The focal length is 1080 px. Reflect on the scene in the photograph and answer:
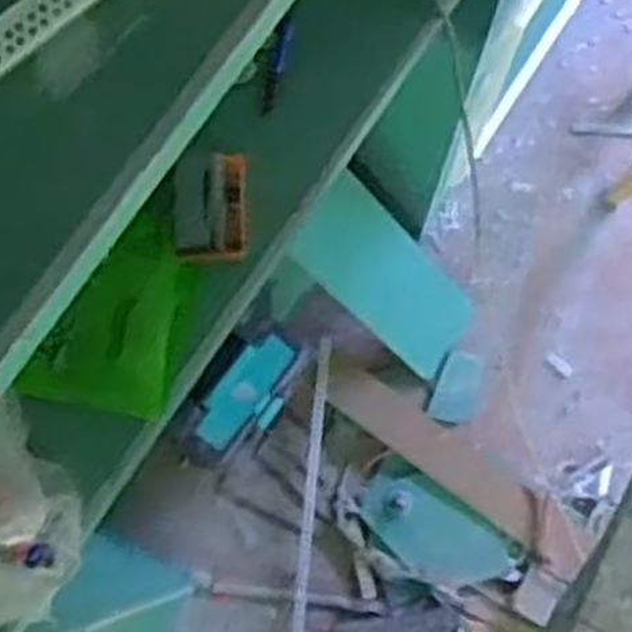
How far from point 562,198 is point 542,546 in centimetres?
79.4

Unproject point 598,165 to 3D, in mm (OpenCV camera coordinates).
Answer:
(684, -364, 2571)

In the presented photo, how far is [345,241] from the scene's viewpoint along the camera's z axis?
239.4 centimetres

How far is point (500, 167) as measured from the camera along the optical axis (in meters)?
2.543

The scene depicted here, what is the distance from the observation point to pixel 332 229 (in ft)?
7.812

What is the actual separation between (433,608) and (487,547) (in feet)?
0.563

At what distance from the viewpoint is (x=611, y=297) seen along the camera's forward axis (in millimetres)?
2501

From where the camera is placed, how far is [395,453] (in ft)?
7.969

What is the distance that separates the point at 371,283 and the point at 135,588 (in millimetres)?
811

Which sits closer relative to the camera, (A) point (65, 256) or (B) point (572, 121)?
(A) point (65, 256)

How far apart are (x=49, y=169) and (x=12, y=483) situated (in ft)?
1.226

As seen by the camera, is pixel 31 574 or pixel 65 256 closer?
pixel 65 256

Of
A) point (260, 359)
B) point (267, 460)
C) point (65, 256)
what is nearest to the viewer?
point (65, 256)

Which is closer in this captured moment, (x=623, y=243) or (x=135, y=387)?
(x=135, y=387)

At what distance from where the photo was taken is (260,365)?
2091mm

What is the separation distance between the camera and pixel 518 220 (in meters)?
2.528

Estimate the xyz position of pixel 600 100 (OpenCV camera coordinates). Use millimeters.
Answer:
(697, -527, 2592)

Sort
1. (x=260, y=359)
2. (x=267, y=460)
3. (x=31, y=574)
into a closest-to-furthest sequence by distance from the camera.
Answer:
1. (x=31, y=574)
2. (x=260, y=359)
3. (x=267, y=460)

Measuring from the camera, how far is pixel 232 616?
95.14 inches

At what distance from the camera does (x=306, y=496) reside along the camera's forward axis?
2434mm

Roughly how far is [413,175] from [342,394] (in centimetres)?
51.6

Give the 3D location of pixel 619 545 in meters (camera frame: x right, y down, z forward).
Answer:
(0.324, 0.242, 1.187)

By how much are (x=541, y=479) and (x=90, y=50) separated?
2013mm
